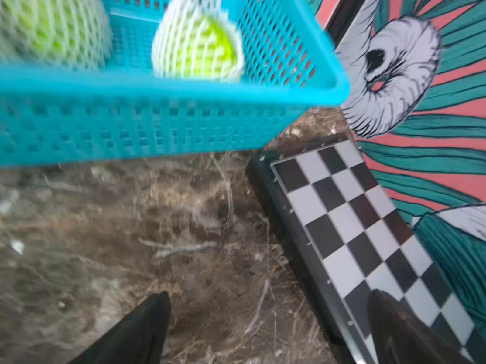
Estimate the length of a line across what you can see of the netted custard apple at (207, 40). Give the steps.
True span ≈ 8.3 cm
Edges: (154, 37), (241, 42)
Span in pixels = √((241 − 154)² + (42 − 37)²) = 87 px
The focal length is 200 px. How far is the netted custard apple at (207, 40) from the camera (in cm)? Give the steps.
Depth = focal length × true span / span in pixels = 200 × 8.3 / 87 = 19.1 cm
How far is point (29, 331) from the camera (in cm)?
12.0
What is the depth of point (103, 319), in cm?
13.3
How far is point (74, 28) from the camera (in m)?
0.161
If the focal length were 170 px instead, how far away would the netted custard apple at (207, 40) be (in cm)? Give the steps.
Depth = focal length × true span / span in pixels = 170 × 8.3 / 87 = 16.2 cm
